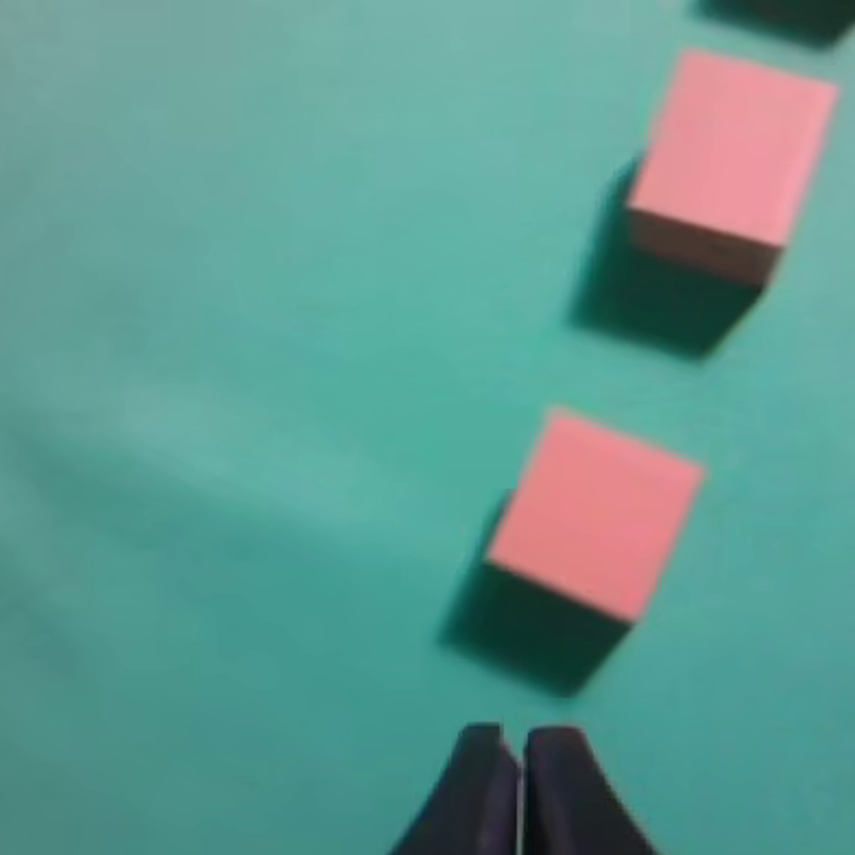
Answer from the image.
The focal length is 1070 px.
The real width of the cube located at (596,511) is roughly 1.2in.
